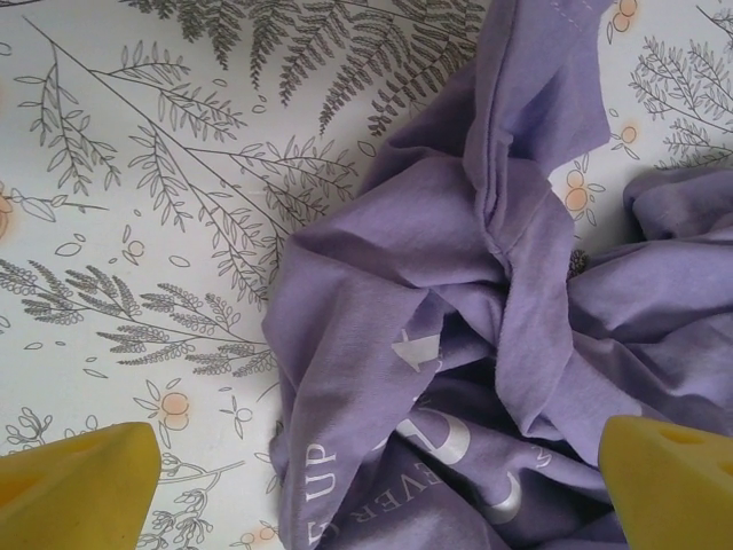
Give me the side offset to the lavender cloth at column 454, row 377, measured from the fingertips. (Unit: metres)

0.034 m to the right

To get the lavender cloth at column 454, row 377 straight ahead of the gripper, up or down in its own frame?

down

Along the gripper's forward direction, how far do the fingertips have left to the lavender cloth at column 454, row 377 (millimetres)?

85 mm

